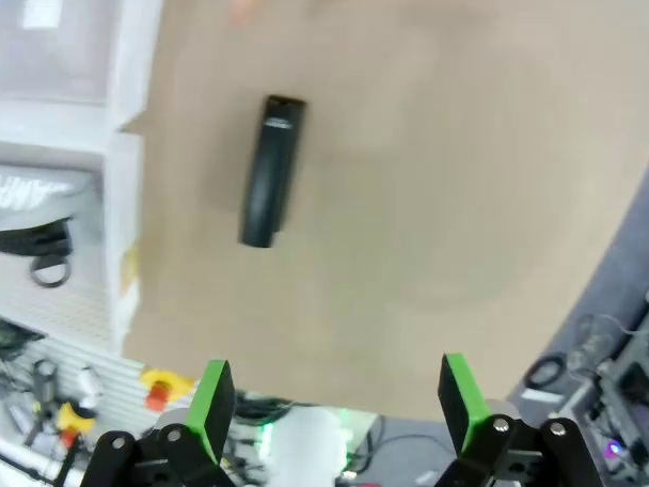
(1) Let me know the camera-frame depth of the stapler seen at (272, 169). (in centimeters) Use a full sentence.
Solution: The distance between the lens and the stapler seen at (272, 169) is 27.8 cm.
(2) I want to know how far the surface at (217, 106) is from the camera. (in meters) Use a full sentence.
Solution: The surface at (217, 106) appears at a camera distance of 0.299 m.
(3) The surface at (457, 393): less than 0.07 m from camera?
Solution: No.
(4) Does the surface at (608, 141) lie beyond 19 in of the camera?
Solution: No.
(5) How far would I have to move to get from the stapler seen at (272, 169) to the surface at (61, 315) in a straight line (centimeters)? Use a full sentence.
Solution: The straight-line distance between the stapler seen at (272, 169) and the surface at (61, 315) is 29.0 cm.
